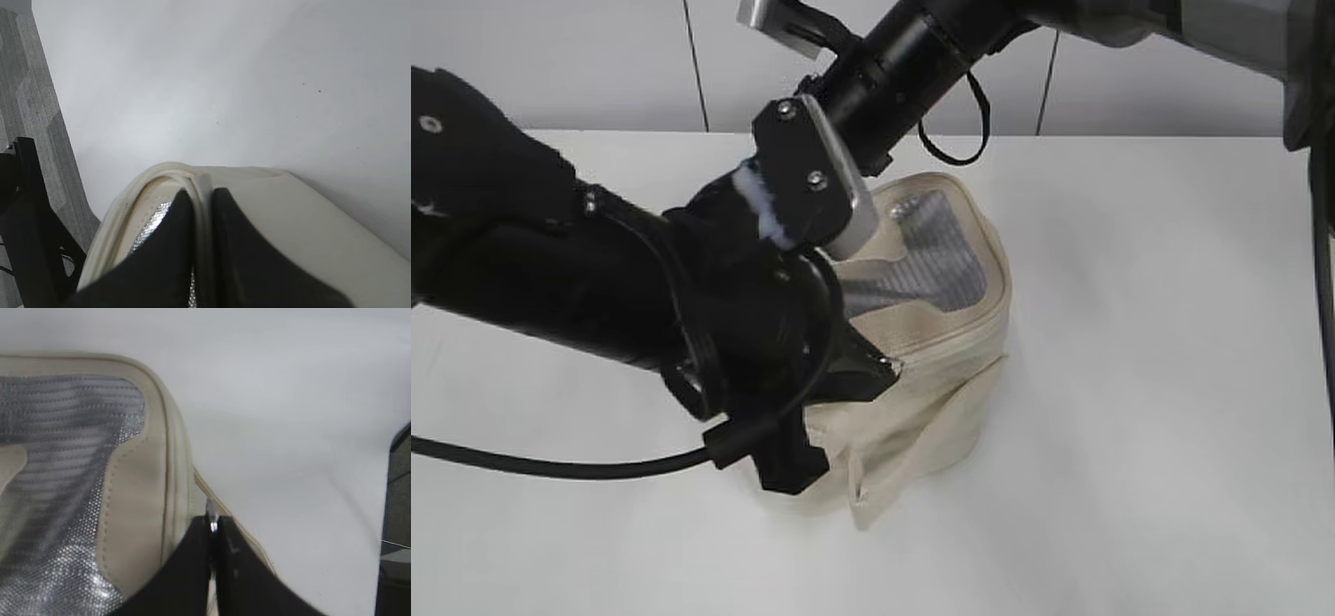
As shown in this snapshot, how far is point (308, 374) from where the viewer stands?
0.961 feet

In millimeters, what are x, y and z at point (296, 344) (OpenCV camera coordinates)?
(86, -105, 307)

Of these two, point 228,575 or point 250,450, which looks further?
point 250,450

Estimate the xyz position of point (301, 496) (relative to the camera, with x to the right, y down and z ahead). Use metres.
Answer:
(0.074, 0.034, 0.247)

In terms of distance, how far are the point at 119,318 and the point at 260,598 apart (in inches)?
12.42

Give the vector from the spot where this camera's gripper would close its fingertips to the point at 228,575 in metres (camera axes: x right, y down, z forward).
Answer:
(0.003, -0.002, -0.042)

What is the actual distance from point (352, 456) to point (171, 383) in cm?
16.9

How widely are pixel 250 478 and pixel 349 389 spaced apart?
5.07 inches

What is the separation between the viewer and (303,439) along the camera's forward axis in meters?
0.265

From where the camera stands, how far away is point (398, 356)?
0.303 metres

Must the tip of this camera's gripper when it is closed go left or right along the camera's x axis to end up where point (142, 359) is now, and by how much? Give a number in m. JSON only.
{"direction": "left", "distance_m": 0.064}

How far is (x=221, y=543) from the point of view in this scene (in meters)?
0.096

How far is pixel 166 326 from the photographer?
0.314 meters

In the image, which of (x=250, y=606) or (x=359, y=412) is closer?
(x=250, y=606)

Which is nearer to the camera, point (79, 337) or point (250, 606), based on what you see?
point (250, 606)

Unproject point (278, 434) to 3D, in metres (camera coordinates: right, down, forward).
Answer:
(0.060, -0.016, 0.267)

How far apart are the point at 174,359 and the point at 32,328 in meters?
0.145

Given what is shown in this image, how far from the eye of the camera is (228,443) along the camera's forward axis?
0.860ft

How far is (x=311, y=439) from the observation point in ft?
0.871

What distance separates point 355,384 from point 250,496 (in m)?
0.148

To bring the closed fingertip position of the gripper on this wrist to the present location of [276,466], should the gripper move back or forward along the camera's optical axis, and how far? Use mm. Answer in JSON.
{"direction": "forward", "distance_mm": 134}

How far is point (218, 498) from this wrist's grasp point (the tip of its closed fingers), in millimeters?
124

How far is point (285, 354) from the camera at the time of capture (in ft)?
0.991

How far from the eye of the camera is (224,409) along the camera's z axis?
0.908 feet

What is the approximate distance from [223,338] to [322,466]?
0.155m
